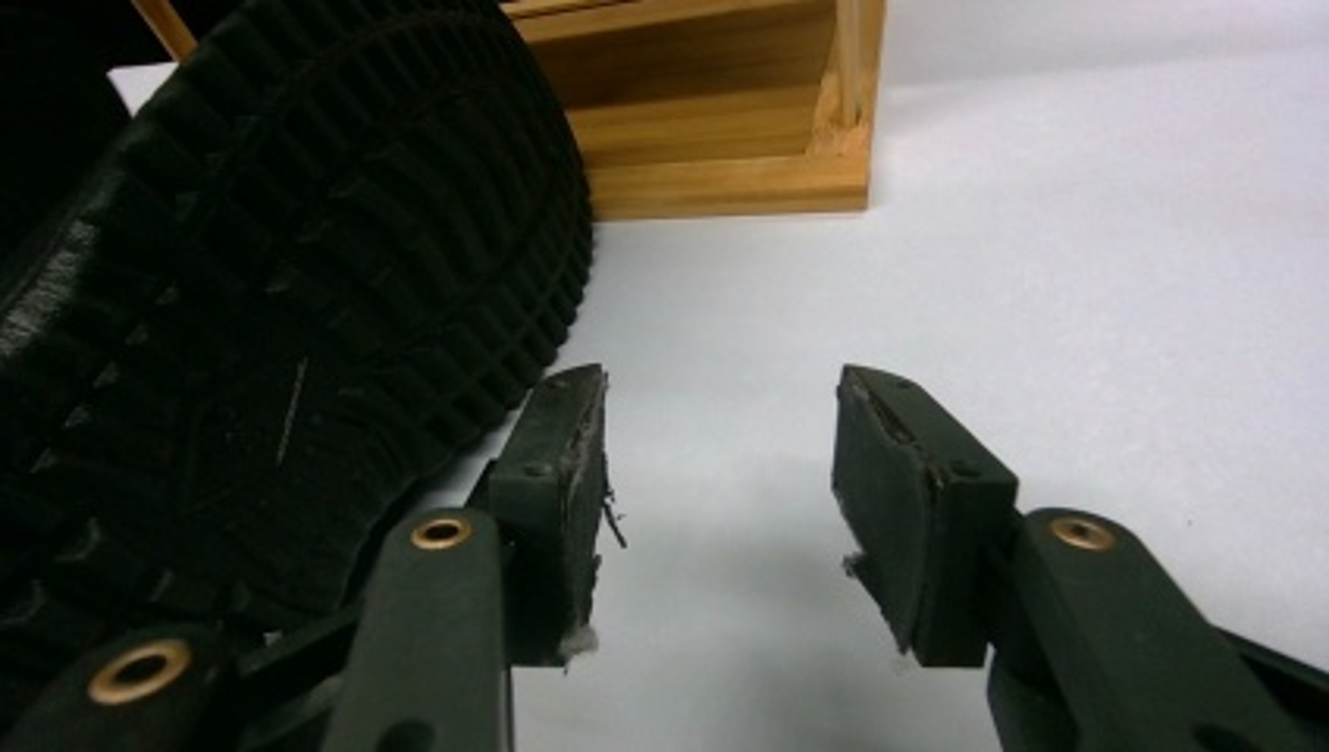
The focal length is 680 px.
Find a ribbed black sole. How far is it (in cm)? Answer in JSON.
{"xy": [289, 308], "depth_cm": 12.6}
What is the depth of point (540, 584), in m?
0.07
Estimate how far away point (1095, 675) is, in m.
0.05
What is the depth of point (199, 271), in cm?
11.3
